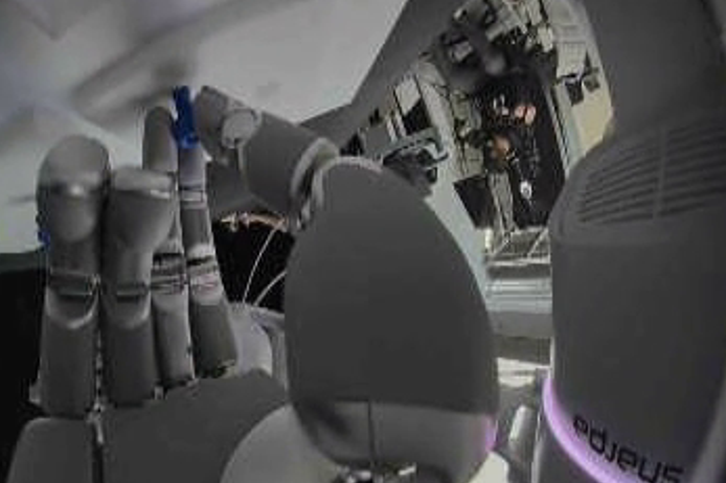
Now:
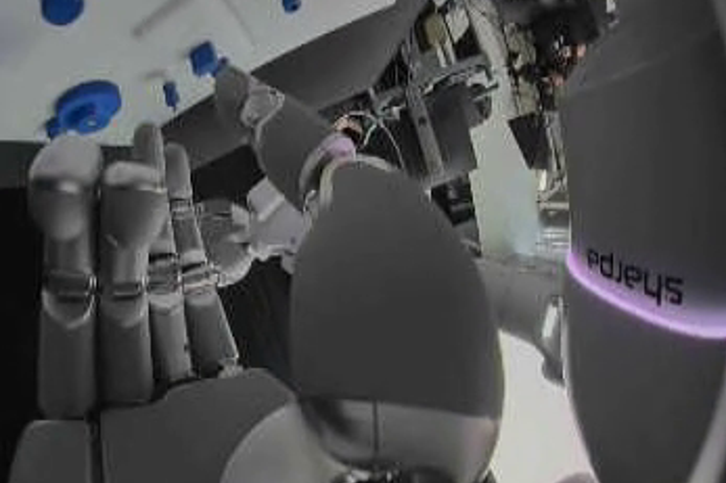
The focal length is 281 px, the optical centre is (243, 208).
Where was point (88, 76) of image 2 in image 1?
out of view
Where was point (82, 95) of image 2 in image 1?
out of view
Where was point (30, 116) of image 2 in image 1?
out of view
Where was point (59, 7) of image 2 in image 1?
moved
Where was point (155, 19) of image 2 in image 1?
out of view
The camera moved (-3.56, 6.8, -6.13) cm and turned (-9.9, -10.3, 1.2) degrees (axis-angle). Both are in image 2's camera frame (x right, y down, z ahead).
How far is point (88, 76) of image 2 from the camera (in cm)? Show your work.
Same point in image 1: out of view, so can't triangulate
Estimated depth ≈ 19.6 cm
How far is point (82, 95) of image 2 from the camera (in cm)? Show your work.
Same point in image 1: out of view, so can't triangulate
Estimated depth ≈ 20.2 cm
